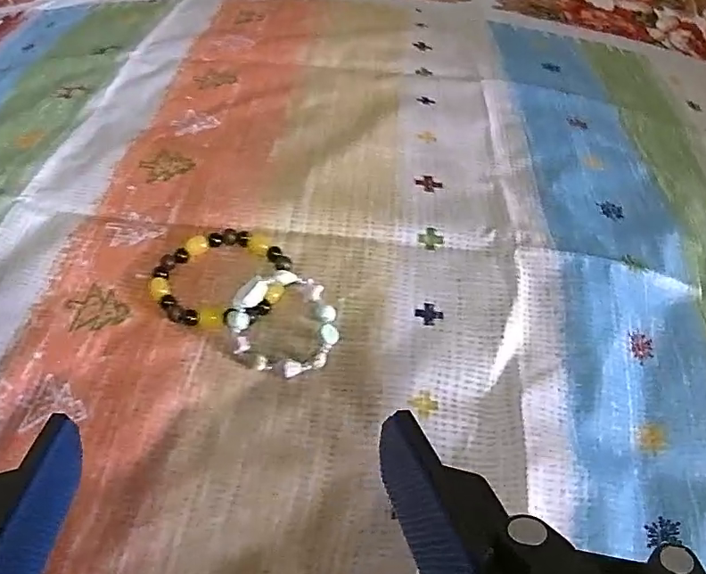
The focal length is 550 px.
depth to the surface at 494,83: 50cm
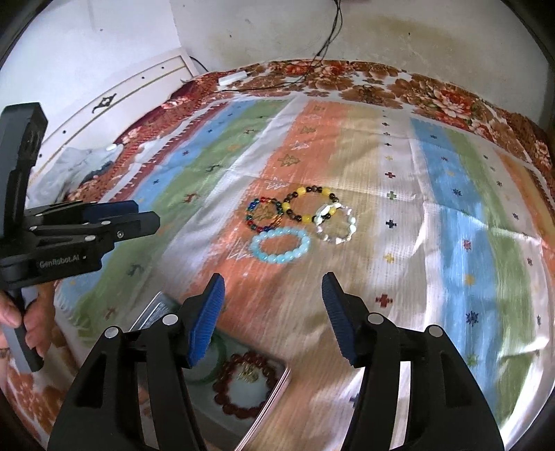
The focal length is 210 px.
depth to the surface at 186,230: 31cm
